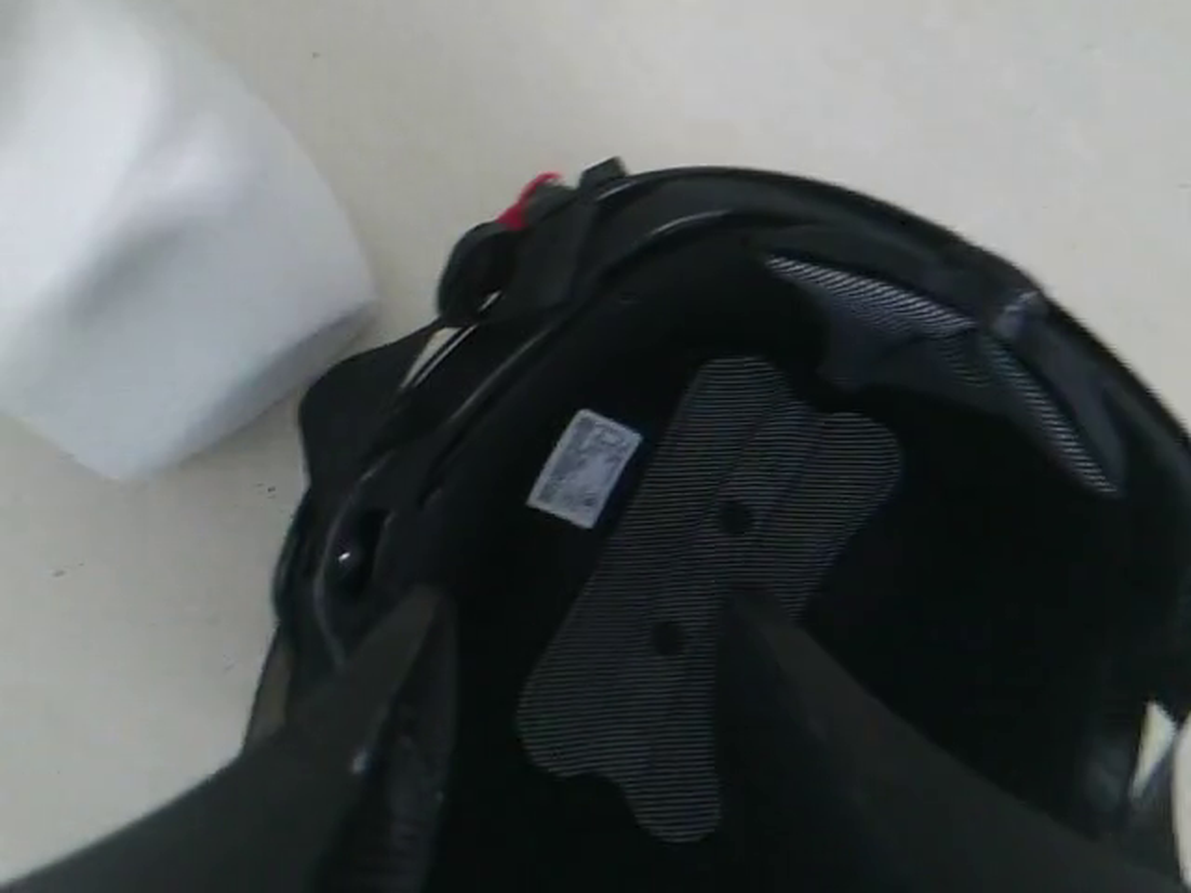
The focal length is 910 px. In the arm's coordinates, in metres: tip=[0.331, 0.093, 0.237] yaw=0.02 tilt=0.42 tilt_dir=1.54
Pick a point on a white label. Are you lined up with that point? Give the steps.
White label: pixel (587, 467)
Where the gripper would land: (564, 535)
Offset right in the image ~ 0.007 m
Offset up in the image ~ 0.024 m
Image right, in the arm's axes = (cos(yaw), sin(yaw)) = (cos(0.02), sin(0.02)) = (1.000, 0.020)
Image up, in the arm's axes = (-sin(yaw), cos(yaw)) = (-0.020, 1.000)
Move = offset right * image right + offset up * image up = 0.007 * (1.000, 0.020) + 0.024 * (-0.020, 1.000) = (0.007, 0.024) m
Goal = tip + move = (0.331, 0.093) + (0.007, 0.024) = (0.338, 0.117) m
Distance to move = sqrt(0.007**2 + 0.024**2) = 0.025 m
Lined up (within 0.02 m)? 0.025 >= 0.02, so no
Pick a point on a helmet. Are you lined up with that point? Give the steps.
Helmet: pixel (894, 484)
Where the gripper would land: (564, 535)
Offset right in the image ~ 0.107 m
Offset up in the image ~ 0.021 m
Image right, in the arm's axes = (cos(yaw), sin(yaw)) = (cos(0.02), sin(0.02)) = (1.000, 0.020)
Image up, in the arm's axes = (-sin(yaw), cos(yaw)) = (-0.020, 1.000)
Move = offset right * image right + offset up * image up = 0.107 * (1.000, 0.020) + 0.021 * (-0.020, 1.000) = (0.107, 0.023) m
Goal = tip + move = (0.331, 0.093) + (0.107, 0.023) = (0.438, 0.116) m
Distance to move = sqrt(0.107**2 + 0.023**2) = 0.109 m
Lined up (within 0.02 m)? 0.109 >= 0.02, so no
